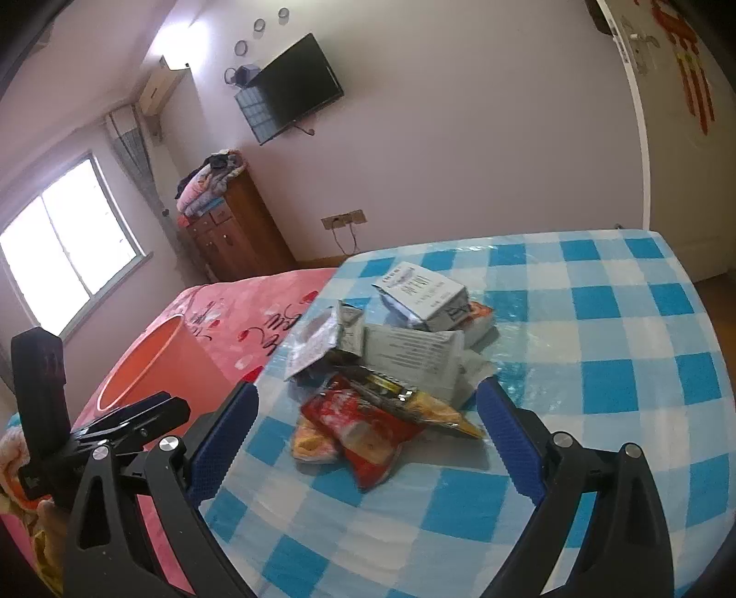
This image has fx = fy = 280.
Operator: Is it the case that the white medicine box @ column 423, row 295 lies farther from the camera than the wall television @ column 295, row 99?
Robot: no
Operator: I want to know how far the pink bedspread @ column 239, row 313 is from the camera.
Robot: Depth: 86.6 cm.
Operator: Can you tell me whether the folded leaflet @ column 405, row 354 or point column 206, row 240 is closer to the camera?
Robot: The folded leaflet @ column 405, row 354 sits closer.
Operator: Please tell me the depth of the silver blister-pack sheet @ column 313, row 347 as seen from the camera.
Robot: 30.0 cm or so.
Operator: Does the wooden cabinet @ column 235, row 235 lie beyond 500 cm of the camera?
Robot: no
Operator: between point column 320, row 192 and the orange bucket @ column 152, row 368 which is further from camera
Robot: Point column 320, row 192 is further.
